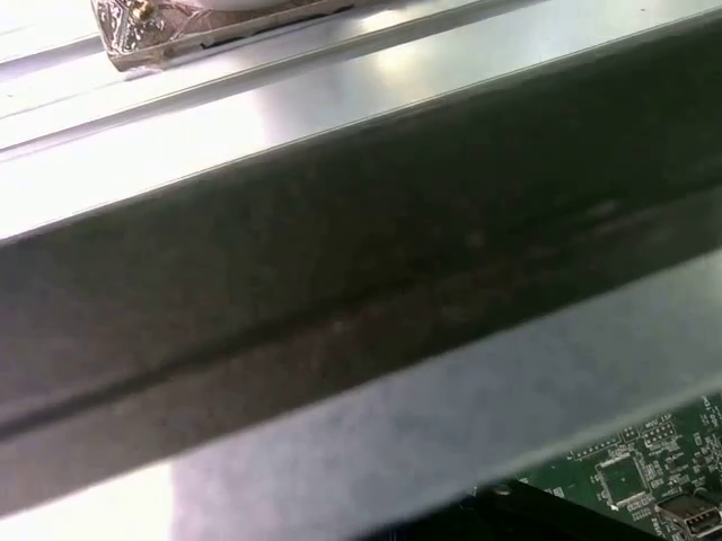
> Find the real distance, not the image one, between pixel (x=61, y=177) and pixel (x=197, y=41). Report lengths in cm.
about 8.7 centimetres
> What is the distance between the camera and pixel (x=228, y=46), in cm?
about 21.0 centimetres
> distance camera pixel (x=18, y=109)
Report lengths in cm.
about 20.1 centimetres
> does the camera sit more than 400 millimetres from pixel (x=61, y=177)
no
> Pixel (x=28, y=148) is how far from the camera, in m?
about 0.199 metres
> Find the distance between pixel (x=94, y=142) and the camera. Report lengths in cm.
about 20.2 centimetres
